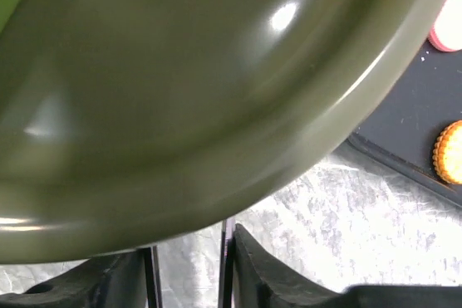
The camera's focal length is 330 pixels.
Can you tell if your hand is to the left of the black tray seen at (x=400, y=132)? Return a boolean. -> true
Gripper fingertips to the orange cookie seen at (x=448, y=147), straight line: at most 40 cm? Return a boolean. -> true
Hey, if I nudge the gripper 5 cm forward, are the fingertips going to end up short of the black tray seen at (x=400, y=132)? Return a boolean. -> true
